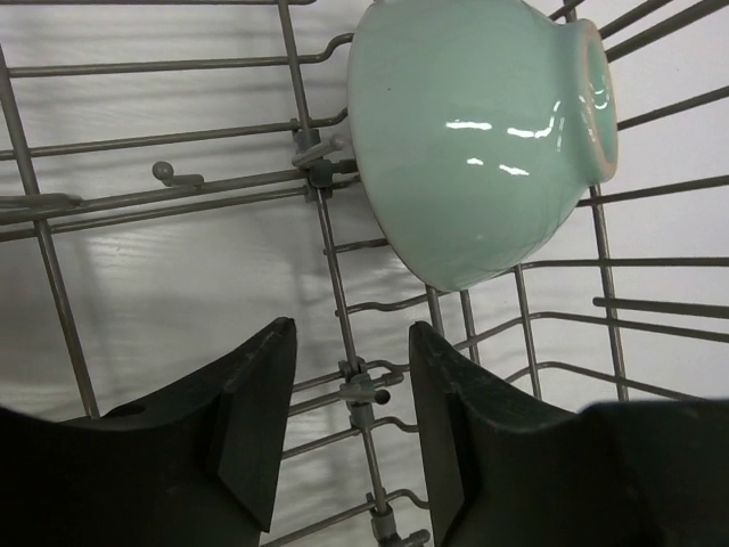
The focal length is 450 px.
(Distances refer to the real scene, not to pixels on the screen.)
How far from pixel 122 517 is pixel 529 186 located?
5.16 inches

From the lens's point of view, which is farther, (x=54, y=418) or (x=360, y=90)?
(x=54, y=418)

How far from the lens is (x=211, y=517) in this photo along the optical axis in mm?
76

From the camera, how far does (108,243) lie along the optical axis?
0.589 feet

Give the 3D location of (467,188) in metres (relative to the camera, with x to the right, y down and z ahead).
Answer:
(0.031, -0.028, 0.137)

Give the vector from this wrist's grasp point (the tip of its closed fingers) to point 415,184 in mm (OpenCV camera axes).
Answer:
(20, -46, -12)

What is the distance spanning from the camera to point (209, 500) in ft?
0.245

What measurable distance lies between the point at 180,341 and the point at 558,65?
0.175 metres

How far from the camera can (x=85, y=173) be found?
6.98 inches

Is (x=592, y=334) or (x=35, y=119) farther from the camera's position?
(x=592, y=334)

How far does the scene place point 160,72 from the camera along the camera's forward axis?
184mm

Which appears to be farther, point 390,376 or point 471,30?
point 390,376

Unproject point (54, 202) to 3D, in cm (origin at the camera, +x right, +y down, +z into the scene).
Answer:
(-11.3, -2.8, 15.9)

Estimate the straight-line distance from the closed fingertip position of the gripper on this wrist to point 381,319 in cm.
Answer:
7.9

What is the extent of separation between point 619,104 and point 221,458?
340mm

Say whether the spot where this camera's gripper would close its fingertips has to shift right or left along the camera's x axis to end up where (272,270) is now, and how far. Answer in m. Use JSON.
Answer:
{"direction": "left", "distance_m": 0.038}

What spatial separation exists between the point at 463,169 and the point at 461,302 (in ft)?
0.356

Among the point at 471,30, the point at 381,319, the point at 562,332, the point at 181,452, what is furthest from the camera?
the point at 562,332

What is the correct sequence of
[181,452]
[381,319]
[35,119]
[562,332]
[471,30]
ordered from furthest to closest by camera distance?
[562,332] → [381,319] → [35,119] → [471,30] → [181,452]

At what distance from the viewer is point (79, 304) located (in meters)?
0.176

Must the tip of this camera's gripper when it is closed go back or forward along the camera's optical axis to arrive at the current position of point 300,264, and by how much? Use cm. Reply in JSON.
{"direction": "forward", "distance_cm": 6.3}

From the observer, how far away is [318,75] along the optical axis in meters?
0.212

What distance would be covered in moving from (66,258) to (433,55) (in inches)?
6.11

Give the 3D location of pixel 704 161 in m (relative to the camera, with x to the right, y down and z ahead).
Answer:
(0.262, -0.092, 0.343)

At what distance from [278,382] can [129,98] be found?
13.6cm

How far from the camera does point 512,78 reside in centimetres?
13.0

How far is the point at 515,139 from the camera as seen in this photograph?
0.133 meters
